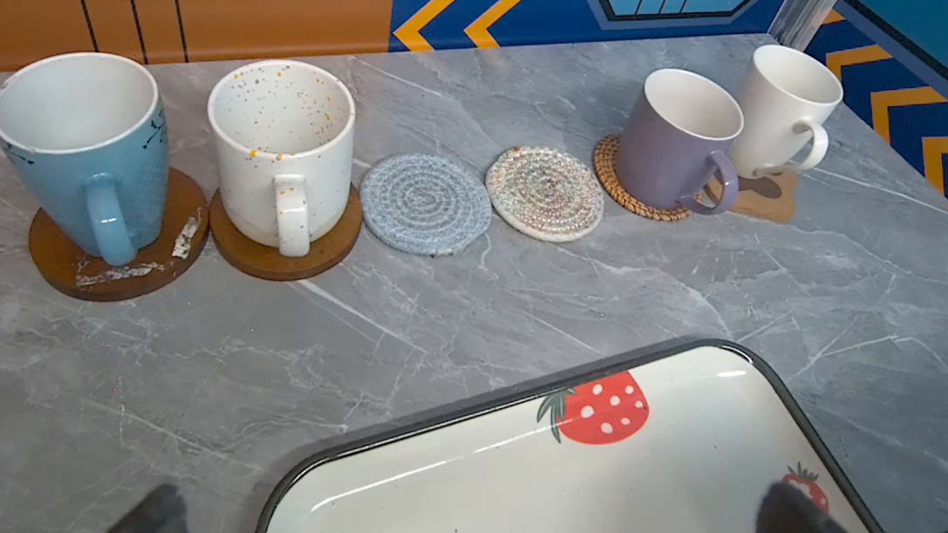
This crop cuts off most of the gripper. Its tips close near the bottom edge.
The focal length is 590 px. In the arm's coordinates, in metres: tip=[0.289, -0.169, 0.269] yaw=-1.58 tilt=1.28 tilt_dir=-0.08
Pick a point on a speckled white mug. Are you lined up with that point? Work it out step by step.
Speckled white mug: pixel (277, 110)
Where the gripper would land if lowered straight down: below the image
Offset right in the image ≈ -0.100 m
Offset up in the image ≈ 0.308 m
Image right, in the arm's axes = (cos(yaw), sin(yaw)) = (cos(-1.58), sin(-1.58)) = (-0.009, -1.000)
Image up, in the arm's axes = (-sin(yaw), cos(yaw)) = (1.000, -0.009)
Move = offset right × image right + offset up × image up = -0.100 × (-0.009, -1.000) + 0.308 × (1.000, -0.009) = (0.309, 0.097) m
Target = tip + move = (0.289, -0.169) + (0.309, 0.097) = (0.598, -0.072) m
Length of the move = √(0.309² + 0.097²) = 0.324 m
Lined up (within 0.02 m)? 0.324 ≥ 0.02, so no
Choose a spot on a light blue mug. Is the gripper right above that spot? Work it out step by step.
Light blue mug: pixel (79, 105)
Where the gripper would land if lowered straight down: below the image
Offset right in the image ≈ -0.209 m
Offset up in the image ≈ 0.266 m
Image right, in the arm's axes = (cos(yaw), sin(yaw)) = (cos(-1.58), sin(-1.58)) = (-0.009, -1.000)
Image up, in the arm's axes = (-sin(yaw), cos(yaw)) = (1.000, -0.009)
Move = offset right × image right + offset up × image up = -0.209 × (-0.009, -1.000) + 0.266 × (1.000, -0.009) = (0.268, 0.207) m
Target = tip + move = (0.289, -0.169) + (0.268, 0.207) = (0.557, 0.038) m
Length of the move = √(0.268² + 0.207²) = 0.339 m
Lined up (within 0.02 m)? 0.339 ≥ 0.02, so no
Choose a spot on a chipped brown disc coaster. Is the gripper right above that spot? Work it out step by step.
Chipped brown disc coaster: pixel (79, 273)
Where the gripper would land if lowered straight down: below the image
Offset right in the image ≈ -0.202 m
Offset up in the image ≈ 0.206 m
Image right, in the arm's axes = (cos(yaw), sin(yaw)) = (cos(-1.58), sin(-1.58)) = (-0.009, -1.000)
Image up, in the arm's axes = (-sin(yaw), cos(yaw)) = (1.000, -0.009)
Move = offset right × image right + offset up × image up = -0.202 × (-0.009, -1.000) + 0.206 × (1.000, -0.009) = (0.208, 0.200) m
Target = tip + move = (0.289, -0.169) + (0.208, 0.200) = (0.497, 0.031) m
Length of the move = √(0.208² + 0.200²) = 0.289 m
Lined up (within 0.02 m)? 0.289 ≥ 0.02, so no
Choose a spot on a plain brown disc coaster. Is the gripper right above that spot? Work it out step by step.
Plain brown disc coaster: pixel (248, 255)
Where the gripper would land if lowered straight down: below the image
Offset right in the image ≈ -0.105 m
Offset up in the image ≈ 0.234 m
Image right, in the arm's axes = (cos(yaw), sin(yaw)) = (cos(-1.58), sin(-1.58)) = (-0.009, -1.000)
Image up, in the arm's axes = (-sin(yaw), cos(yaw)) = (1.000, -0.009)
Move = offset right × image right + offset up × image up = -0.105 × (-0.009, -1.000) + 0.234 × (1.000, -0.009) = (0.235, 0.103) m
Target = tip + move = (0.289, -0.169) + (0.235, 0.103) = (0.524, -0.066) m
Length of the move = √(0.235² + 0.103²) = 0.257 m
Lined up (within 0.02 m)? 0.257 ≥ 0.02, so no
